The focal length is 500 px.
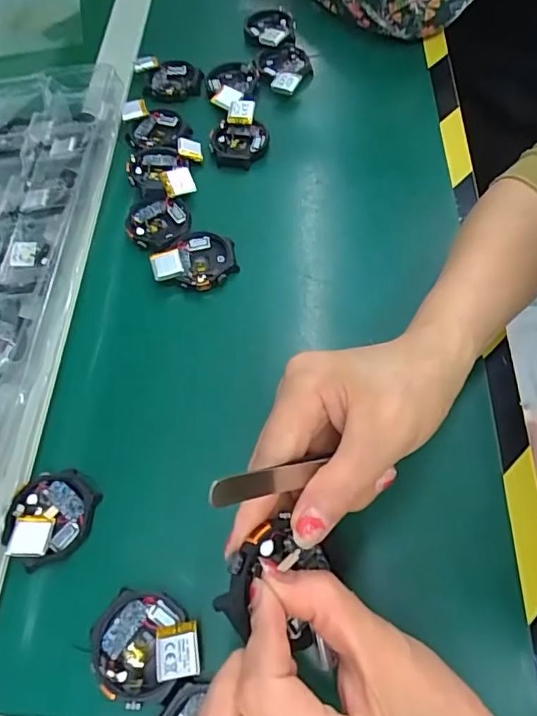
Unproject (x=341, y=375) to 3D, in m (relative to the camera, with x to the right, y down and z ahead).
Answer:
(0.031, 0.007, 0.213)

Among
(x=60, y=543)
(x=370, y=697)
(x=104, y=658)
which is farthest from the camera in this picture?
(x=60, y=543)

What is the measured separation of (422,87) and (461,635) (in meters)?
0.467

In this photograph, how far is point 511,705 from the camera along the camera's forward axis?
0.246m

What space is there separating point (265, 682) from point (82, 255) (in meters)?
0.317

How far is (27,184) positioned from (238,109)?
186 millimetres

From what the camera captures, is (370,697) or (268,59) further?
(268,59)

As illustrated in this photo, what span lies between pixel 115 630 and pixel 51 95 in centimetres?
42.9

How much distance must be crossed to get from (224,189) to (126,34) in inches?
30.91

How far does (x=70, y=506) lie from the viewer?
0.294 metres

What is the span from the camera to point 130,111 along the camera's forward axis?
44.1 cm

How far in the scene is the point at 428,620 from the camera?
26.5cm

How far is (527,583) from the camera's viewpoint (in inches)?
10.47

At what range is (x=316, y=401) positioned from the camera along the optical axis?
0.682ft

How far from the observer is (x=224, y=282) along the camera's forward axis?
14.51 inches

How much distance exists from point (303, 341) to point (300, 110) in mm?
253

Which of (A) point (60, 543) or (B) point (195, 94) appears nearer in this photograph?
(A) point (60, 543)

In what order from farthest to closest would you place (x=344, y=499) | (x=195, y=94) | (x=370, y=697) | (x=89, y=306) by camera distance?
1. (x=195, y=94)
2. (x=89, y=306)
3. (x=344, y=499)
4. (x=370, y=697)

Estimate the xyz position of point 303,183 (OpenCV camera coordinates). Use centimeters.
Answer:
(2.9, -14.3, 41.3)

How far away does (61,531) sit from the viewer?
0.287 metres

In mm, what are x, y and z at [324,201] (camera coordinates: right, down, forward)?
(45, -125, 403)

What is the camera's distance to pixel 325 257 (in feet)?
1.235

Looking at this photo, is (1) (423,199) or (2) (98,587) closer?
(2) (98,587)
